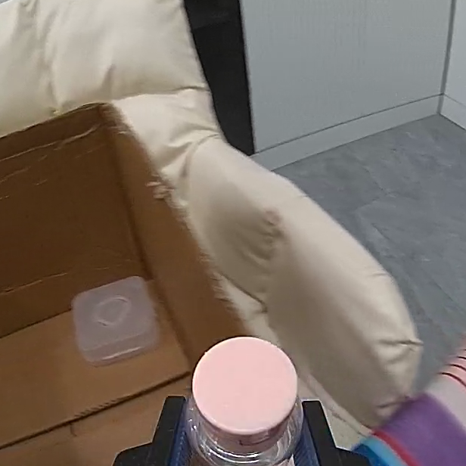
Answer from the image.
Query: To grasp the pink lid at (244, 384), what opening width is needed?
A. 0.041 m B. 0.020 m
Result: B
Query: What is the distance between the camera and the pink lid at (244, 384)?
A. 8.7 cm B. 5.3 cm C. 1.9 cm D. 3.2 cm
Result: A
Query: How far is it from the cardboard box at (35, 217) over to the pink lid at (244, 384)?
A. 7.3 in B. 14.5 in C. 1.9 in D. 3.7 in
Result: B
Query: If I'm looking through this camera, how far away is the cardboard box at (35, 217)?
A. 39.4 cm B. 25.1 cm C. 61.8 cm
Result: A
